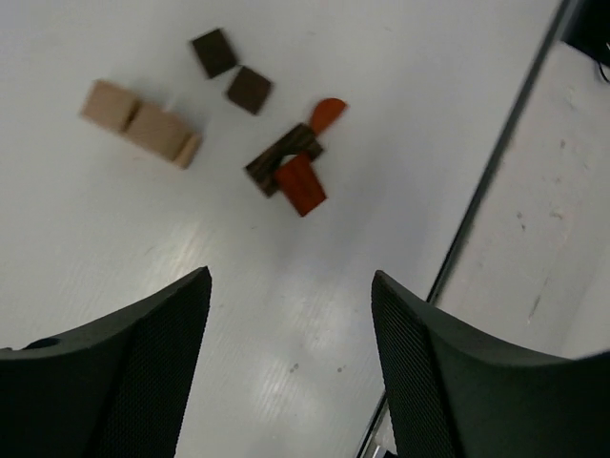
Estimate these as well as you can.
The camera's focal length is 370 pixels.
If a crop box centered on the reddish-brown block located at x=302, y=184 were slid until it was centered on the tan blocks located at x=144, y=127, would it slide right or left?
=> left
Would a robot that believes the reddish-brown block located at x=302, y=184 is further left than the tan blocks located at x=144, y=127 in this view be mistaken?
=> yes
